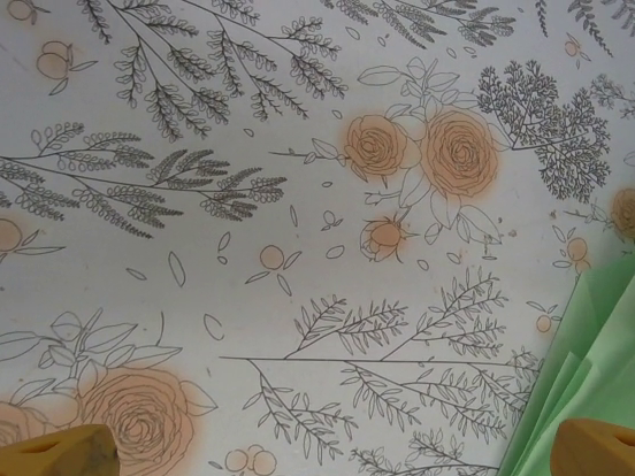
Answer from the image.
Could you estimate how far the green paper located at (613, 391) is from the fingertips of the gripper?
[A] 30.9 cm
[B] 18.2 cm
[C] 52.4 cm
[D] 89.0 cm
[B] 18.2 cm
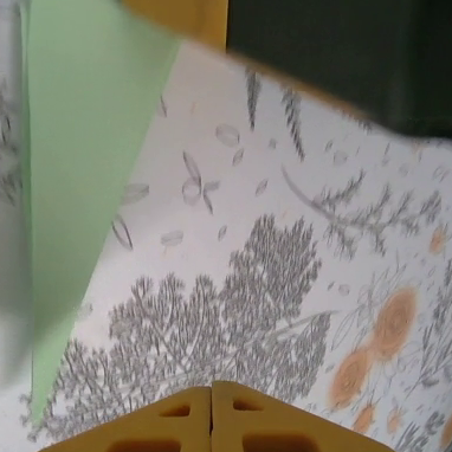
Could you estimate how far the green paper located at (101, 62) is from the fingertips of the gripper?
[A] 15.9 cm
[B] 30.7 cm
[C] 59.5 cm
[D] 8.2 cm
[D] 8.2 cm
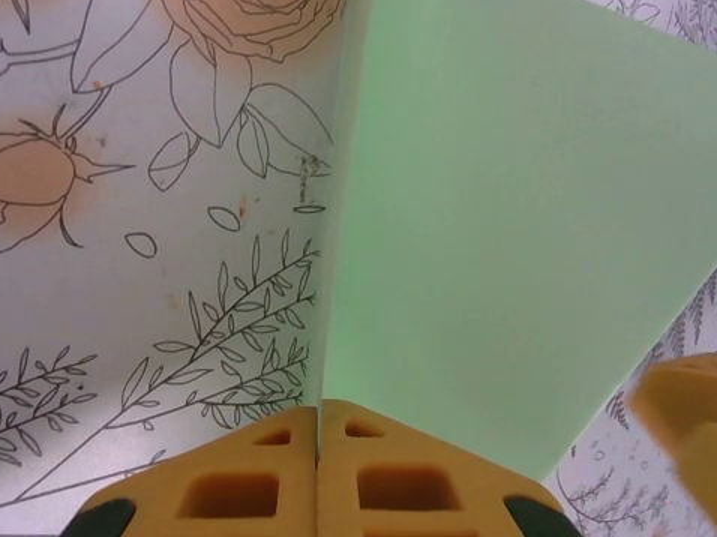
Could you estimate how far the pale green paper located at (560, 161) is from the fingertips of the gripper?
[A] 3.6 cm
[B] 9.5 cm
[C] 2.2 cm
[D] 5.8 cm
[B] 9.5 cm
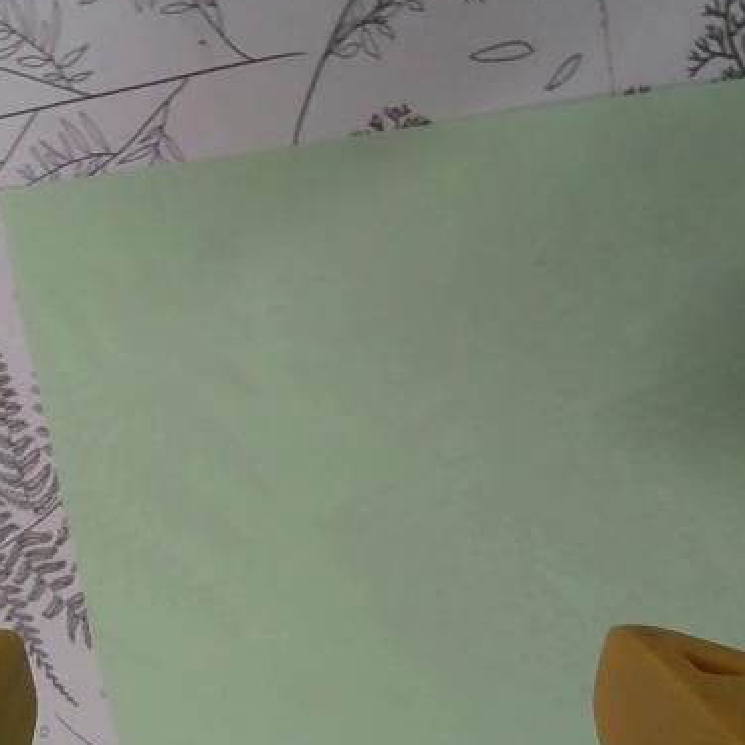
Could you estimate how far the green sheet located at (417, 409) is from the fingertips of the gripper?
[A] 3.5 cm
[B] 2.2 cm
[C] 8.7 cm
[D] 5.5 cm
[D] 5.5 cm
